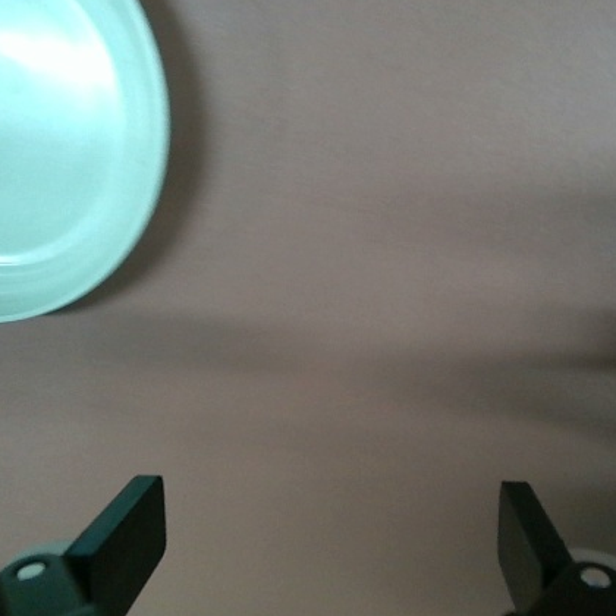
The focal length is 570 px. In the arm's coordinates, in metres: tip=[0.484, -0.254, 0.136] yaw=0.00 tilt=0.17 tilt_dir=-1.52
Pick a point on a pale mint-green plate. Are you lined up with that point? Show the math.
Pale mint-green plate: pixel (33, 97)
Going straight down, the gripper lands at: (346, 348)
Offset right in the picture ≈ -0.140 m
Offset up in the picture ≈ 0.129 m
Picture right, in the arm's axes = (cos(yaw), sin(yaw)) = (cos(0.00), sin(0.00)) = (1.000, 0.000)
Picture up, in the arm's axes = (-sin(yaw), cos(yaw)) = (0.000, 1.000)
Move = offset right × picture right + offset up × picture up = -0.140 × (1.000, 0.000) + 0.129 × (0.000, 1.000) = (-0.140, 0.129) m
Target = tip + move = (0.484, -0.254) + (-0.140, 0.129) = (0.344, -0.125) m
Length of the move = √((-0.140)² + 0.129²) = 0.190 m
Lined up (within 0.02 m)? 0.190 ≥ 0.02, so no
